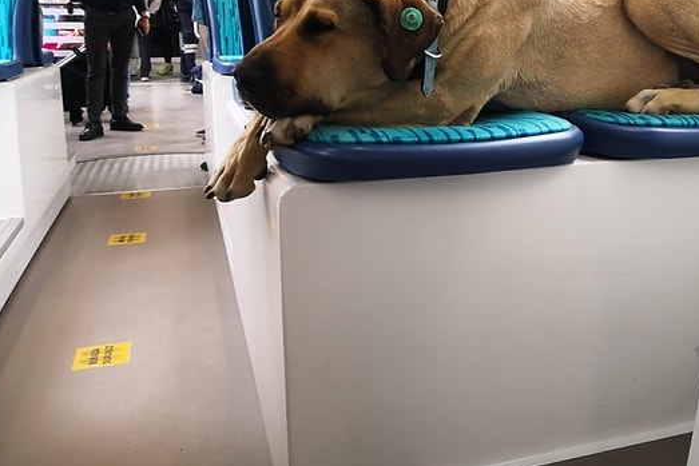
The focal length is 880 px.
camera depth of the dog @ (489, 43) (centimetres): 140.5
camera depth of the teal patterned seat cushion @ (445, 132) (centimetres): 128.2
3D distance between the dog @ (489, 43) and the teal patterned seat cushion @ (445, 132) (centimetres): 20.0
